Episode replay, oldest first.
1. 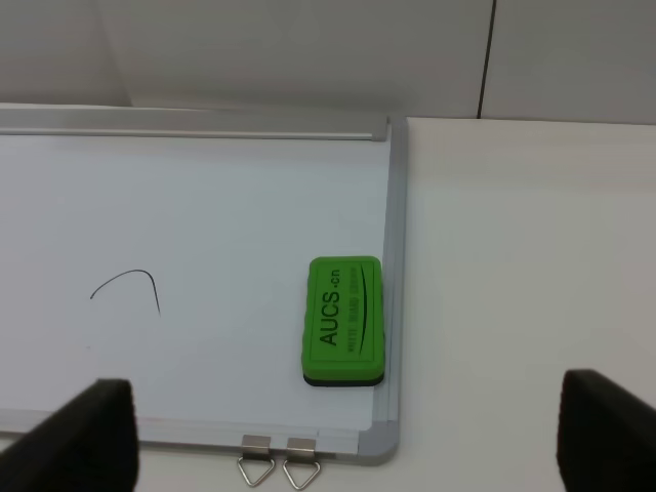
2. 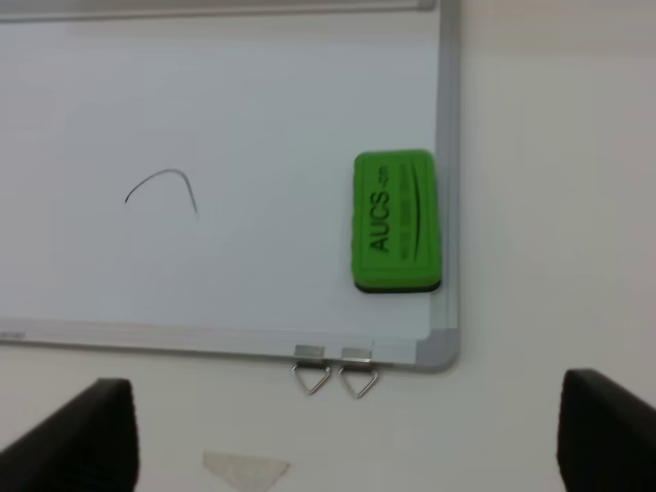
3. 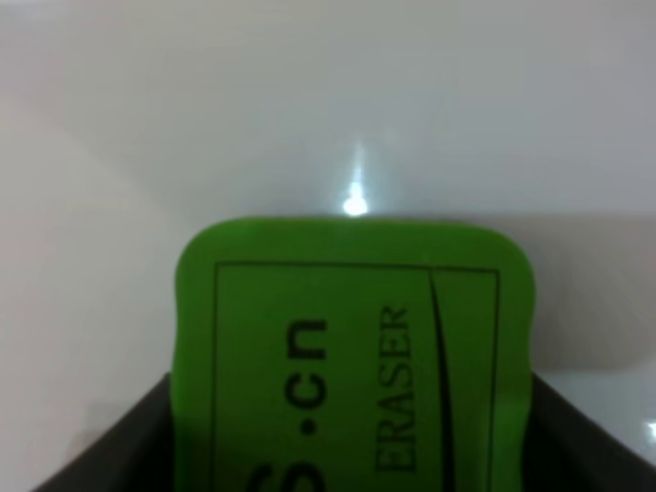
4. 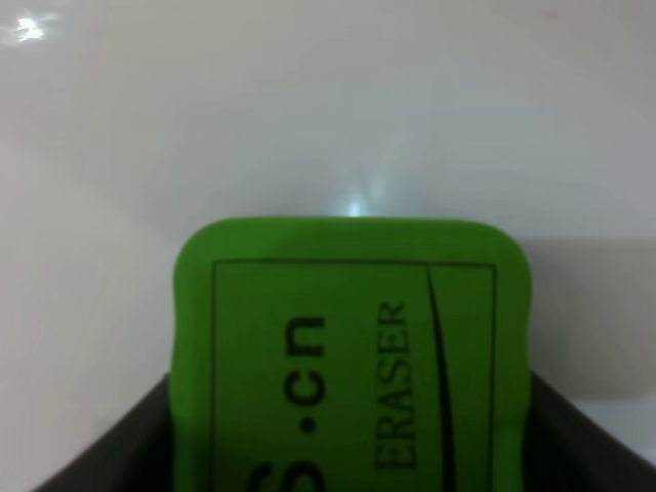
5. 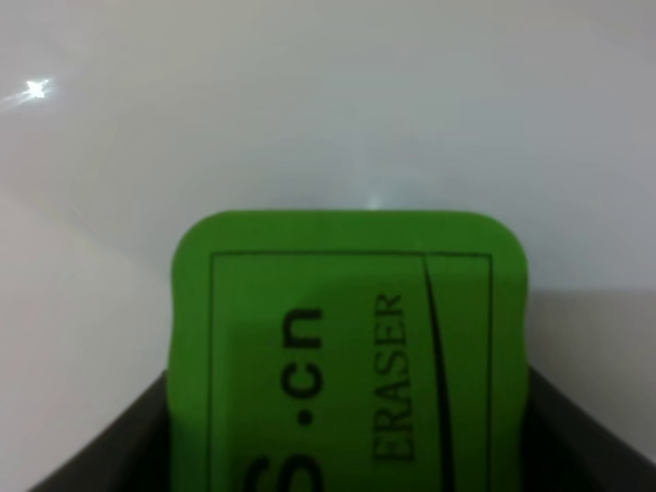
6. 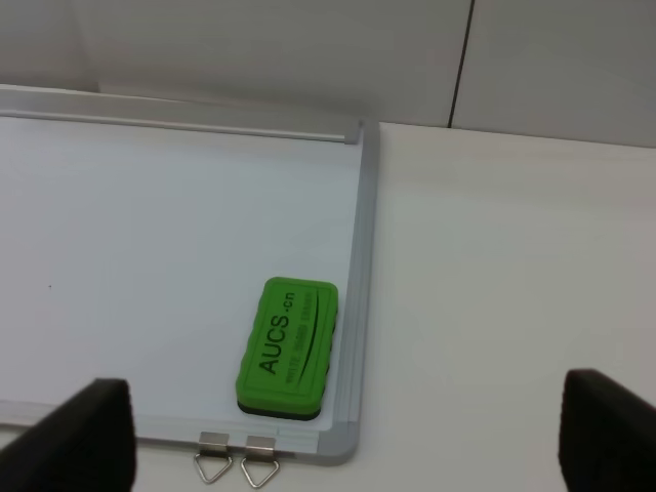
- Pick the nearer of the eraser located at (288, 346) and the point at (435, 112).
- the eraser located at (288, 346)
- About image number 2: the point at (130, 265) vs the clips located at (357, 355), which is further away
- the point at (130, 265)
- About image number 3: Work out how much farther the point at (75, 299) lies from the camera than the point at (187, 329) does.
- 39 millimetres
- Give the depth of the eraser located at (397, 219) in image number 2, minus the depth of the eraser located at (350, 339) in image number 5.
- 337 millimetres
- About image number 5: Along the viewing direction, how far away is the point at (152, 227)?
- 133 millimetres
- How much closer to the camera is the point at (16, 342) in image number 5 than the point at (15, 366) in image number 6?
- 321 millimetres
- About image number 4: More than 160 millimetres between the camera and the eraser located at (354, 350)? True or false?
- false
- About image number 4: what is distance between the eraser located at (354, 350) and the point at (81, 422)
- 77 millimetres
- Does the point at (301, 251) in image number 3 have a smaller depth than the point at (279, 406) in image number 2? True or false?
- true
